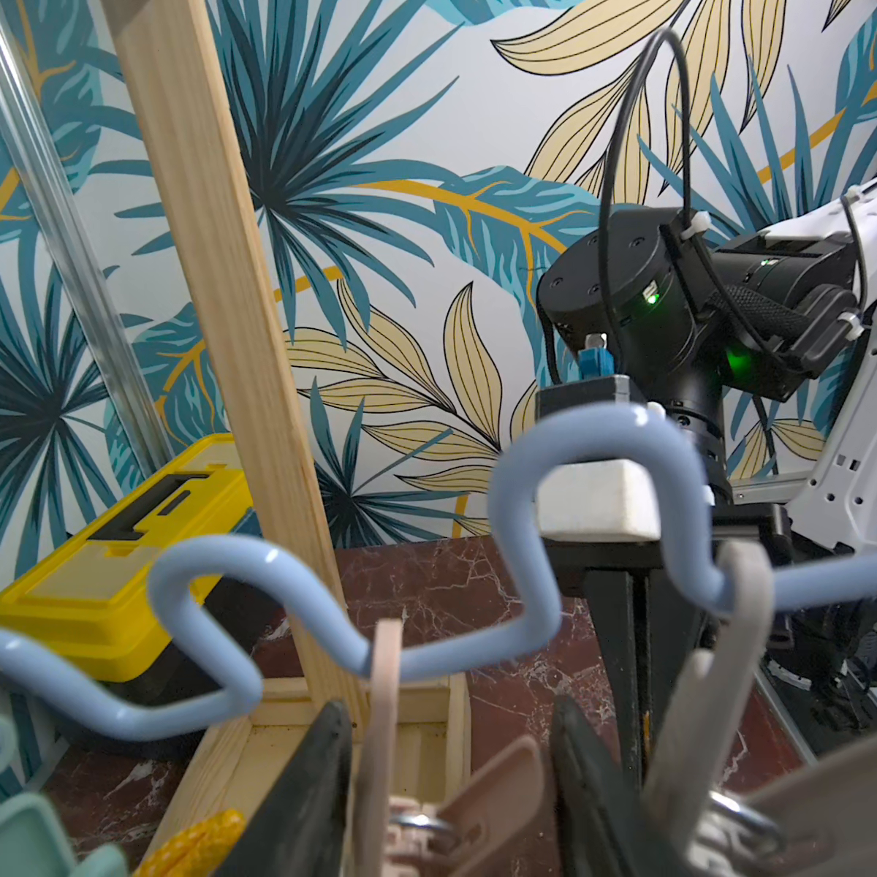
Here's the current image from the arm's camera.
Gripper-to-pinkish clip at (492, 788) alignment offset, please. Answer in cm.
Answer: 0.8 cm right, 0.2 cm down
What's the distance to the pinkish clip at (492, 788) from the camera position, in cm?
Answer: 8.5 cm
